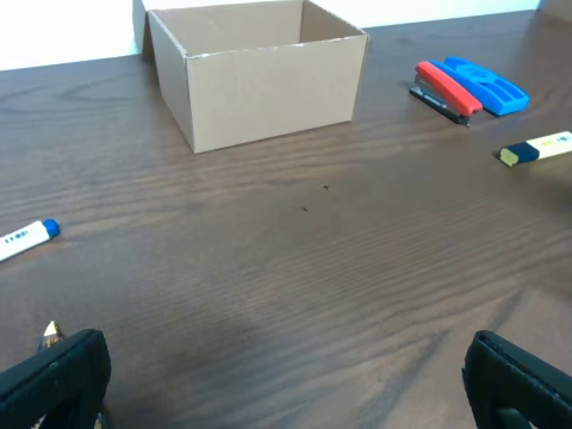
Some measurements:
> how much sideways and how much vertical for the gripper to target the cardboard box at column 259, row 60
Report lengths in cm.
2.2 to the left / 4.4 up
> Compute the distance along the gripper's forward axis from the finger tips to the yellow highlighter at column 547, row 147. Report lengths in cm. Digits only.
33.6
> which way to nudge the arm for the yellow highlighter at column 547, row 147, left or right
right
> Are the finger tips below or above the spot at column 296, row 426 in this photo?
above
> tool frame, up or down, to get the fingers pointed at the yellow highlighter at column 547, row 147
down
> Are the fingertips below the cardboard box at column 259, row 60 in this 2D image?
yes
